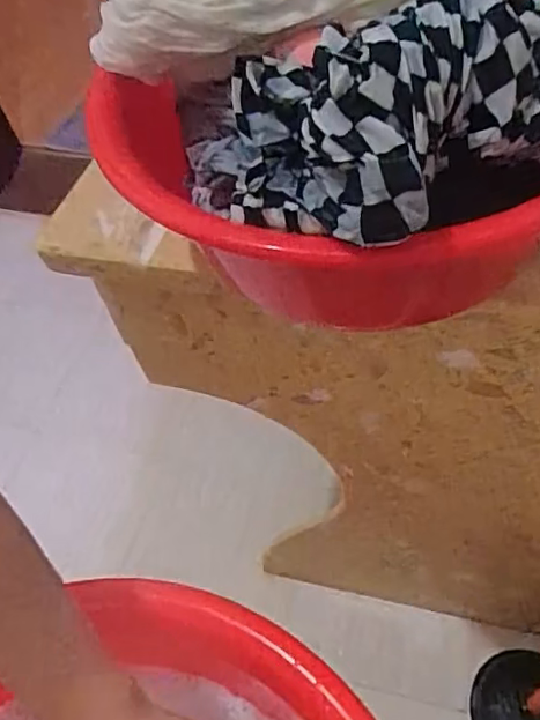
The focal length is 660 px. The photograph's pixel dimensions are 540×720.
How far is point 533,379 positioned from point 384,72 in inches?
12.04

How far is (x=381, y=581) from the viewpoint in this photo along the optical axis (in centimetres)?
104.3

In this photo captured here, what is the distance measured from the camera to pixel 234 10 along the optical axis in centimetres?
33.1

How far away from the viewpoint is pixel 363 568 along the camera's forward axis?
1018 mm

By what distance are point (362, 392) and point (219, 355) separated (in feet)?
0.432

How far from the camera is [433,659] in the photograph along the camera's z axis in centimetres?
103.7

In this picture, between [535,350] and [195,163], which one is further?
[535,350]

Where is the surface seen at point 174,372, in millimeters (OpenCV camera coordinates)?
(-91, 11, 644)

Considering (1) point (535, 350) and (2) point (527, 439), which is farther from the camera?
(2) point (527, 439)

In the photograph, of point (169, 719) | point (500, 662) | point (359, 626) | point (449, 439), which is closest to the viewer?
point (169, 719)

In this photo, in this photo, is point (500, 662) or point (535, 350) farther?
point (500, 662)

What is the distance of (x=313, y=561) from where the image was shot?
1.058 meters

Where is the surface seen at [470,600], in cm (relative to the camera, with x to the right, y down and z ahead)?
(30.3, 36.1, 98.9)

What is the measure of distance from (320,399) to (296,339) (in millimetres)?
96

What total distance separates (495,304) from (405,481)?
1.086ft

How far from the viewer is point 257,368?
1.946 feet

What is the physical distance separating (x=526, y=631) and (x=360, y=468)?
529mm

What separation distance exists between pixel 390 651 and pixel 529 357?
75.9 centimetres

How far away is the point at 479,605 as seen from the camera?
0.991 meters

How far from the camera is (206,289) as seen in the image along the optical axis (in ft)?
1.593

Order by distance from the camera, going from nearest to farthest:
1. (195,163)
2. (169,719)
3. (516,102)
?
1. (516,102)
2. (195,163)
3. (169,719)

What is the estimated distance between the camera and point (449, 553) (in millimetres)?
838

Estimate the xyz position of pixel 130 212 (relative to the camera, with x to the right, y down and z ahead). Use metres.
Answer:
(-0.106, -0.113, 0.506)
